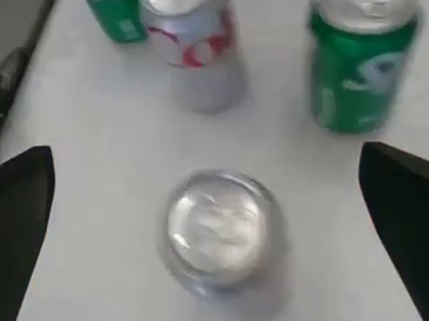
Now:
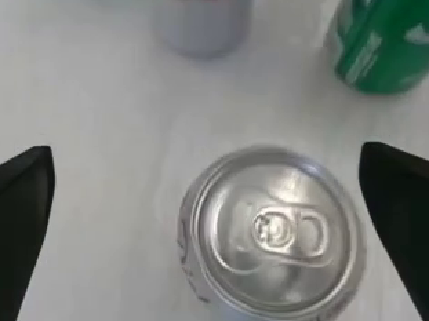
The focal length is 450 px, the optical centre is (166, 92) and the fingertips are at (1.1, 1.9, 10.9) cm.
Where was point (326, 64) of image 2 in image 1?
[307, 111]
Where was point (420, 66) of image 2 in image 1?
[371, 109]
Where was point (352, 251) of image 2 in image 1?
[269, 235]
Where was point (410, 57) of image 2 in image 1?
[359, 102]
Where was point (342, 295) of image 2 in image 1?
[261, 265]
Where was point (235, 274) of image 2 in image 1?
[189, 253]
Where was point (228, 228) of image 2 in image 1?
[186, 222]
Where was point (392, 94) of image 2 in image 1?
[361, 132]
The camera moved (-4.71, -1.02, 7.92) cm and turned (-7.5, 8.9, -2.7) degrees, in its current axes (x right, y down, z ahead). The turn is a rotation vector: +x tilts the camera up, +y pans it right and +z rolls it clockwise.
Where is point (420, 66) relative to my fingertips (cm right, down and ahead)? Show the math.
In image 1: (371, 109)
Lens distortion: small
Without the rotation = (371, 109) rotated by (7.5, -8.9, 2.7) degrees = (292, 58)
Parallax in x = 292 − 420 = -128 px
Pixels from centre = 292 − 166 = 126 px
Depth = (focal length × move right − pixels from centre × move ahead) ÷ parallax = (450 × (-4.71) − 126 × 7.92) ÷ (-128) = (-2119.5 − 997.92) ÷ (-128) = -3117.42 ÷ (-128) = 24.4 cm
Right of the camera = (x − centre x) × depth ÷ focal length = (420 − 166) × 24.4 ÷ 450 = 13.8 cm
Down from the camera = (y − centre y) × depth ÷ focal length = (66 − 92) × 24.4 ÷ 450 = -1.4 cm
From the fingertips = (right, down, depth) − fingertips = (13.8, -1.4, 24.4) − (1.1, 1.9, 10.9) = (12.7, -3.3, 13.5) cm
Between the fingers? no
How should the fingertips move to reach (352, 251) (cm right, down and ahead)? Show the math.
In image 1: (269, 235)
Lens distortion: small
Without the rotation = (269, 235) rotated by (7.5, -8.9, 2.7) degrees = (190, 173)
Parallax in x = 190 − 352 = -162 px
Pixels from centre = 190 − 166 = 24 px
Depth = (focal length × move right − pixels from centre × move ahead) ÷ parallax = (450 × (-4.71) − 24 × 7.92) ÷ (-162) = (-2119.5 − 190.08) ÷ (-162) = -2309.58 ÷ (-162) = 14.3 cm
Right of the camera = (x − centre x) × depth ÷ focal length = (352 − 166) × 14.3 ÷ 450 = 5.9 cm
Down from the camera = (y − centre y) × depth ÷ focal length = (251 − 92) × 14.3 ÷ 450 = 5.1 cm
From the fingertips = (right, down, depth) − fingertips = (5.9, 5.1, 14.3) − (1.1, 1.9, 10.9) = (4.8, 3.2, 3.4) cm
Between the fingers? no
